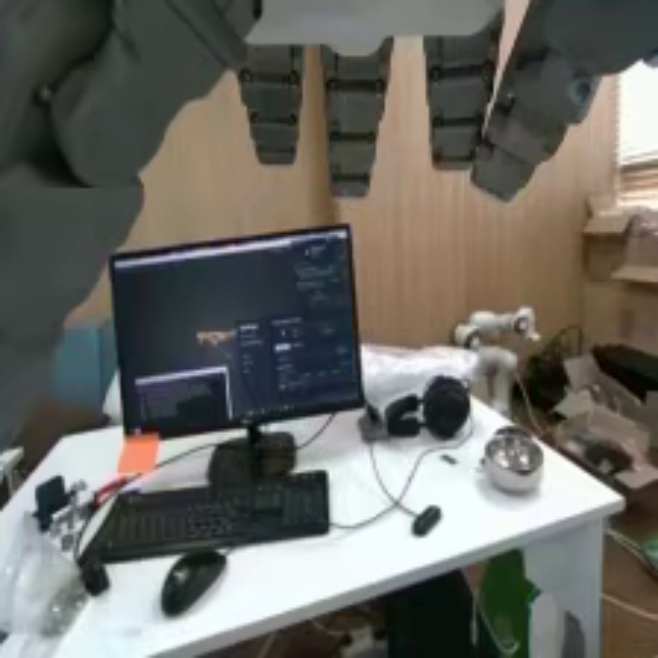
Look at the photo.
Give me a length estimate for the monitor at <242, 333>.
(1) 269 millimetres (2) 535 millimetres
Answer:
2
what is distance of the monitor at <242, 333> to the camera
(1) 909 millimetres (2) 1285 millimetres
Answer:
1
